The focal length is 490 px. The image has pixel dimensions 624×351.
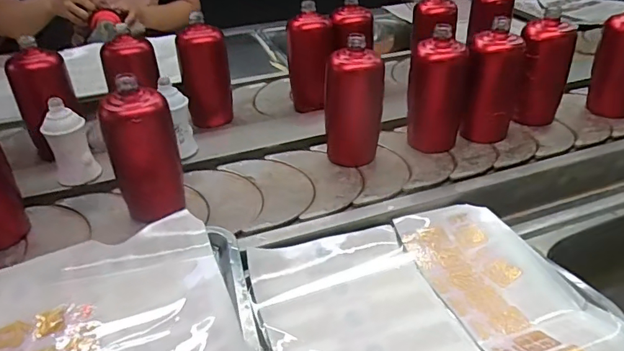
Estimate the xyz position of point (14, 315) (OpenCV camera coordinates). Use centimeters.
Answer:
(-29.2, 13.8, 48.5)

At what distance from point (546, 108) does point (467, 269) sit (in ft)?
1.31

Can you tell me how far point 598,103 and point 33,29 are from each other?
1.21 metres

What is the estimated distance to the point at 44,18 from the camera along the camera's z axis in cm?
117.0

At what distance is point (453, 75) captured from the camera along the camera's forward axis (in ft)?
2.40

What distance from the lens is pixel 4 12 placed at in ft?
3.92

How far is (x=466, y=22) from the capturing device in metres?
1.05

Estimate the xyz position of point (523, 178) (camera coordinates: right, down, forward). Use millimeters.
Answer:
(300, 4, 697)

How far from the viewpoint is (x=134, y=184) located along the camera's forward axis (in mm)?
626

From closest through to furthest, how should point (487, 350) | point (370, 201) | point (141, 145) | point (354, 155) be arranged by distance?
point (487, 350) < point (141, 145) < point (370, 201) < point (354, 155)

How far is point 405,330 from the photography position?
505mm

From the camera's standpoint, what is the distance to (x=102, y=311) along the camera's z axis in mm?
487

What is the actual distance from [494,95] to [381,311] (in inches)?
16.74

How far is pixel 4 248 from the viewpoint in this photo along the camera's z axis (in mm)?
616

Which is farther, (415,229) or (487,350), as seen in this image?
(415,229)

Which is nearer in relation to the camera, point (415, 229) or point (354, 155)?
point (415, 229)

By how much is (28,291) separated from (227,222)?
22.9 cm

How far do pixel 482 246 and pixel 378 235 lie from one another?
0.415ft

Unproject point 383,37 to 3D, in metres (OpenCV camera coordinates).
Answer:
(0.211, -0.410, 1.466)

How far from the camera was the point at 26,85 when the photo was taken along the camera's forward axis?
0.74m

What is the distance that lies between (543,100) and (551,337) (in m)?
0.48

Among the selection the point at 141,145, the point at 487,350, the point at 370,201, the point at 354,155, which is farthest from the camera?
the point at 354,155

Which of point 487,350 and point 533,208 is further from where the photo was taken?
point 533,208
